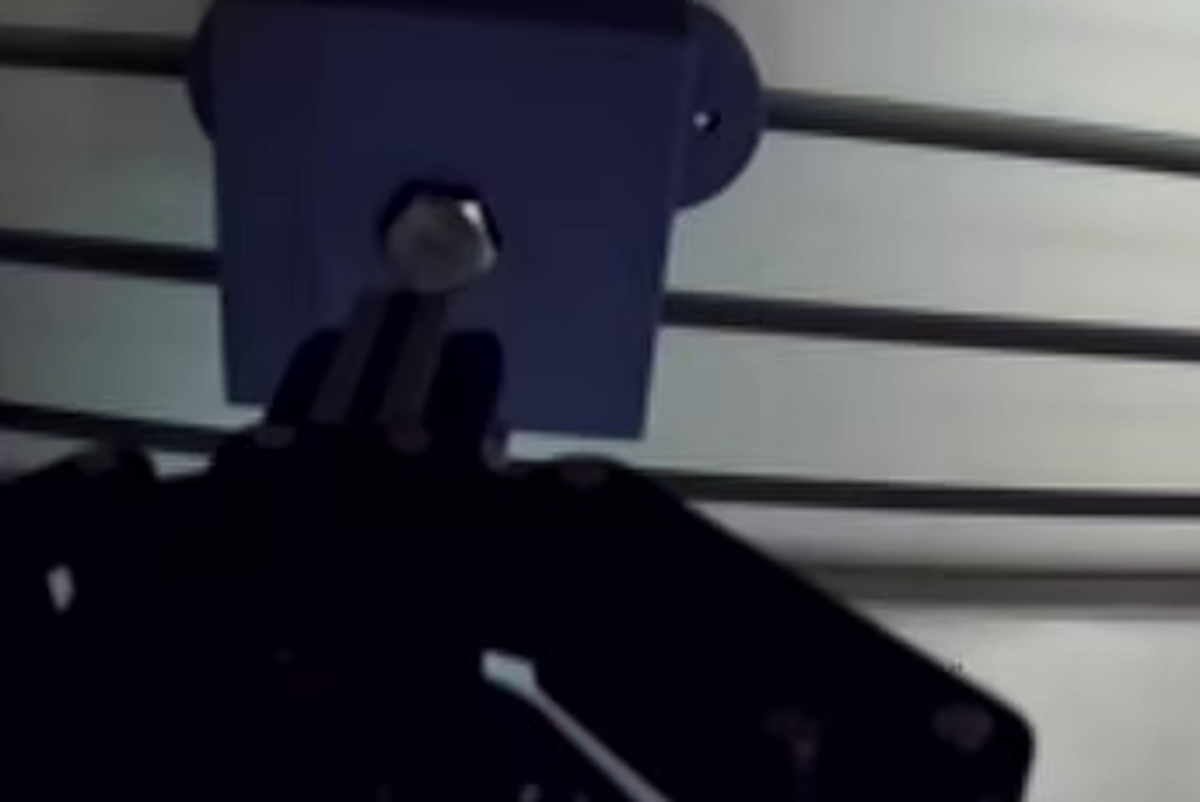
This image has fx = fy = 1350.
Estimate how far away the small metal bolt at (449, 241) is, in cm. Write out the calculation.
Real span ≈ 1.7 cm
Edge pixels: (386, 241), (495, 241)
Span in the image = 495 − 386 = 109 px
Distance from the camera = focal length × real span / span in the image = 1350 × 1.7 / 109 = 21.1 cm
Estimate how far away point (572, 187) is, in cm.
21.2
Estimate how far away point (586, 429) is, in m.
0.23
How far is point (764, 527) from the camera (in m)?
0.34
